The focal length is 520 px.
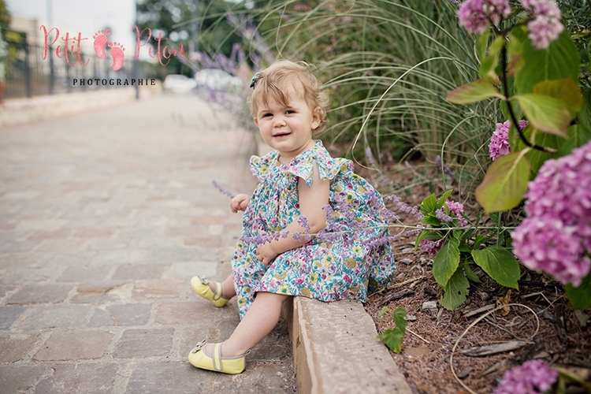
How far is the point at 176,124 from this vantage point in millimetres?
9172

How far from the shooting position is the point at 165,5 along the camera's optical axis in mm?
41188

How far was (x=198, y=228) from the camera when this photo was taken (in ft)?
10.0

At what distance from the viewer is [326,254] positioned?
5.56 ft

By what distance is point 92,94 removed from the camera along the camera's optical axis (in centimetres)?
1389

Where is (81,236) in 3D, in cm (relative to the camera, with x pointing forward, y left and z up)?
(288, 119, -22)

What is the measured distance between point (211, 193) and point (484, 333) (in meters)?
2.81

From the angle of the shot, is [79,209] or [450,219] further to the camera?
[79,209]

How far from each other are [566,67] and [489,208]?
0.33m

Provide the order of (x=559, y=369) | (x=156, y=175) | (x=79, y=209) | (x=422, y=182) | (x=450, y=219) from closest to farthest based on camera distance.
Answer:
1. (x=559, y=369)
2. (x=450, y=219)
3. (x=422, y=182)
4. (x=79, y=209)
5. (x=156, y=175)

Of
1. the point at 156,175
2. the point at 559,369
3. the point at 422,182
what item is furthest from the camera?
the point at 156,175

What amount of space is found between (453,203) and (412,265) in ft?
1.32

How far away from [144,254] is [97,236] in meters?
0.44

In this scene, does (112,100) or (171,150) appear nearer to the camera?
(171,150)

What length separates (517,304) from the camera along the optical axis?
1448 millimetres

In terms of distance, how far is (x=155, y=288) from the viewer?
2.20 metres

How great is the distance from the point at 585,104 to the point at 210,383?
1244mm

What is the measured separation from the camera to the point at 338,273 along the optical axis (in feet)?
5.45

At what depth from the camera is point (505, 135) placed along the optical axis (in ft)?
4.67

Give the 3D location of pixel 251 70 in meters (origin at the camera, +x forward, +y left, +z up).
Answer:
(5.09, 0.43, 1.25)

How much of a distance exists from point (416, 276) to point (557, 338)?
61 cm

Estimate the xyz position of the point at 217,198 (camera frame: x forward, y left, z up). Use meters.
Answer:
(3.79, 0.57, -0.01)

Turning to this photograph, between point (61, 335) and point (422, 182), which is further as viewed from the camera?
point (422, 182)
